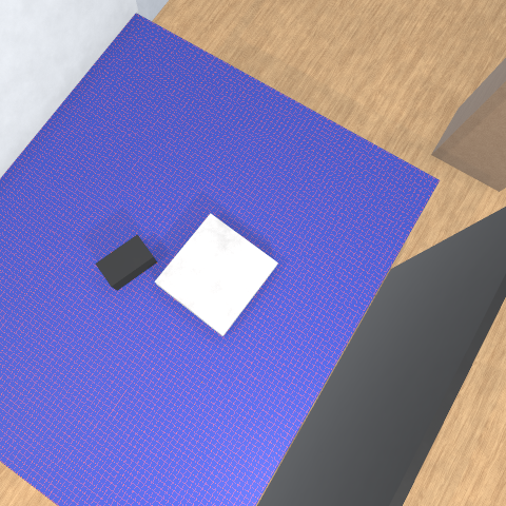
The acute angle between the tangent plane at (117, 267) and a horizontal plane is 0°.
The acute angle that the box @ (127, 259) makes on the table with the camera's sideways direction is 38°.
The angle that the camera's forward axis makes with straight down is 14°.
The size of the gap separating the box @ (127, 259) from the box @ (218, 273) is 1.5 inches.
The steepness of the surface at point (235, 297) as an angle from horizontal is 0°.
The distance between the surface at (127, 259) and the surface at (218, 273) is 8.5 inches.
